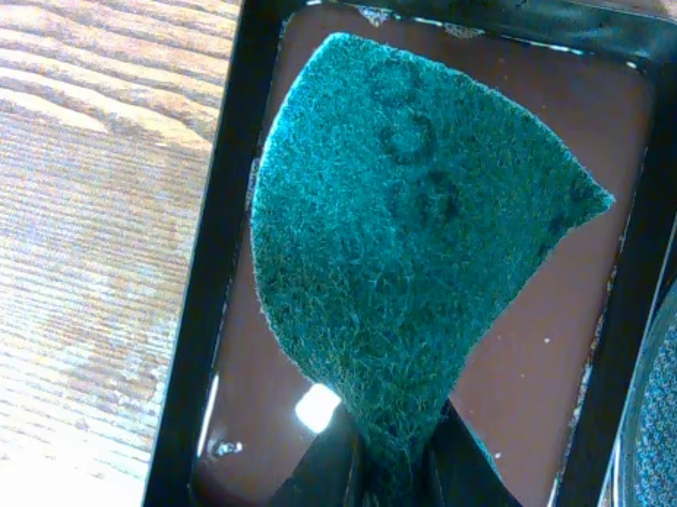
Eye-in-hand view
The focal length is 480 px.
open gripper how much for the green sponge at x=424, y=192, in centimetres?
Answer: Something like 4.6cm.
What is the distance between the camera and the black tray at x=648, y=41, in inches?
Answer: Around 7.5in.
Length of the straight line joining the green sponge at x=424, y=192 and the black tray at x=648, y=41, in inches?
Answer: ~6.6in
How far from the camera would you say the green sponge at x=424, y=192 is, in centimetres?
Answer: Roughly 7.6cm.
